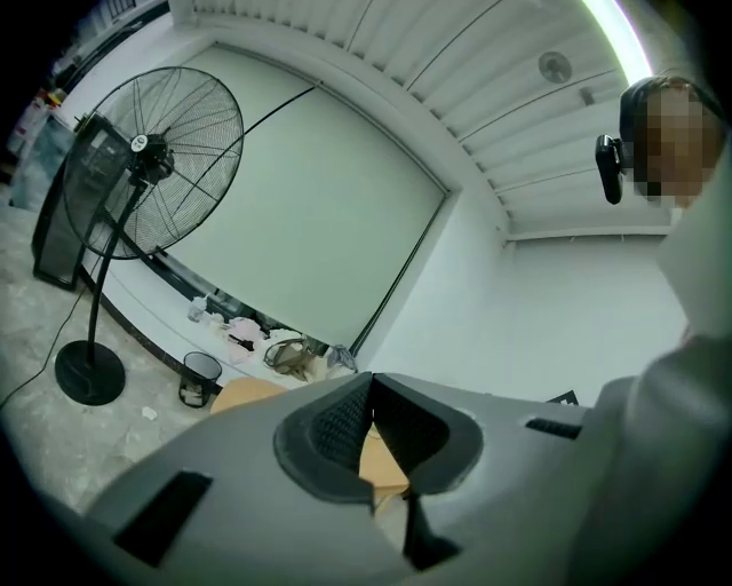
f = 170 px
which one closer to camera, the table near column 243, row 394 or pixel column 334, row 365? the table near column 243, row 394
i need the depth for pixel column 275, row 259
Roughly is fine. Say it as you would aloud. one hundred nine centimetres
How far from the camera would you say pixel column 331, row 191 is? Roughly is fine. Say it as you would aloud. one hundred nineteen centimetres
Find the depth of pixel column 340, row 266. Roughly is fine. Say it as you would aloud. one hundred twenty-nine centimetres
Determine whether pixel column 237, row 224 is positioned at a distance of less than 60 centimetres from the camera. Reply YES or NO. NO
